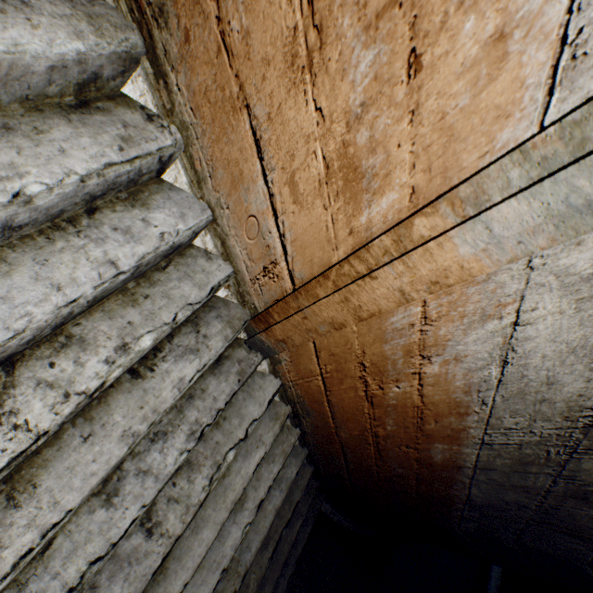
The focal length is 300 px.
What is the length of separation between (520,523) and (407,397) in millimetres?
995

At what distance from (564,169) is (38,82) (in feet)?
4.45

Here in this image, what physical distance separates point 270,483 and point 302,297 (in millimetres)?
1513

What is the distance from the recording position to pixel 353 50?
733 millimetres

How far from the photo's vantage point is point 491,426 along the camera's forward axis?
49.8 inches

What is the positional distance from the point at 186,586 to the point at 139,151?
80.6 inches

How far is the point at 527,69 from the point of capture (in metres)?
0.61

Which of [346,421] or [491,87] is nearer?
[491,87]

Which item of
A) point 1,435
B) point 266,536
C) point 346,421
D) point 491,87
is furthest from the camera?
point 266,536

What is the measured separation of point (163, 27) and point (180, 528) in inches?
79.7

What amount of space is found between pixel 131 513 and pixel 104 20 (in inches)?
70.2

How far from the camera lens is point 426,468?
1732 mm

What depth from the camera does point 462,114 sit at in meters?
0.70

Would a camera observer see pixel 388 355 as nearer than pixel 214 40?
No

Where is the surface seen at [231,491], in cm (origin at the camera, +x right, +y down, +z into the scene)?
(-39, 115, 175)

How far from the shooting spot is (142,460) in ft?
4.30

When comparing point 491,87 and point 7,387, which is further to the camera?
point 7,387

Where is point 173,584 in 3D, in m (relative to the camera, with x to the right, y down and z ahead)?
(-0.61, 1.42, 1.46)

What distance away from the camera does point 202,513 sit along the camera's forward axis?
1.63 m

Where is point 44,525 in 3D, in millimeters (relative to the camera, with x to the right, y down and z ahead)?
(-821, 748, 967)

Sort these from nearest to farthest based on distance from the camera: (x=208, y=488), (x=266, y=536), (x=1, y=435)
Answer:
1. (x=1, y=435)
2. (x=208, y=488)
3. (x=266, y=536)

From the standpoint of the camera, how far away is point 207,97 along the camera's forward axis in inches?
39.9

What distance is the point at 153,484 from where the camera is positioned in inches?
51.3
